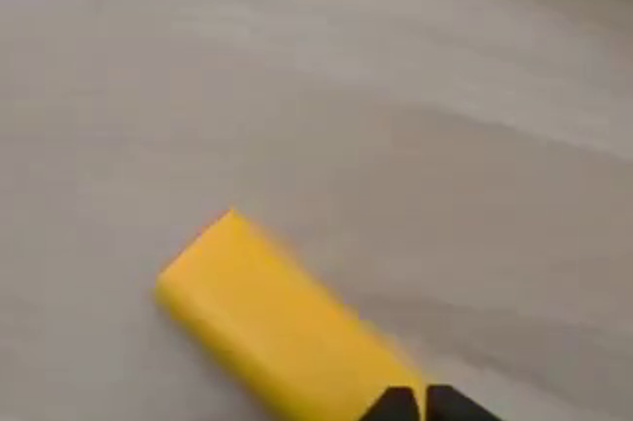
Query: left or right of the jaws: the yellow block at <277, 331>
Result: Left
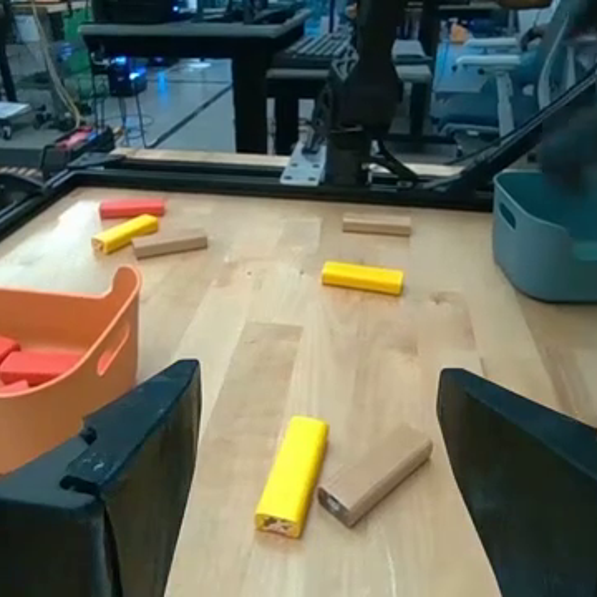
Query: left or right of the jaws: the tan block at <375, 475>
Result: Right
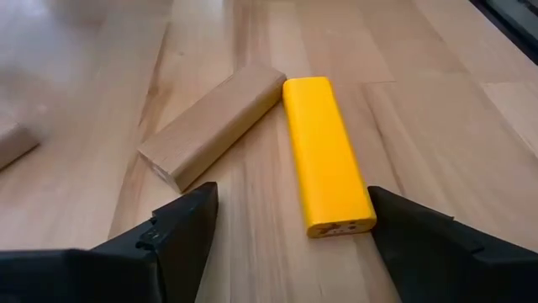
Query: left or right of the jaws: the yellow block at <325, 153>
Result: Right
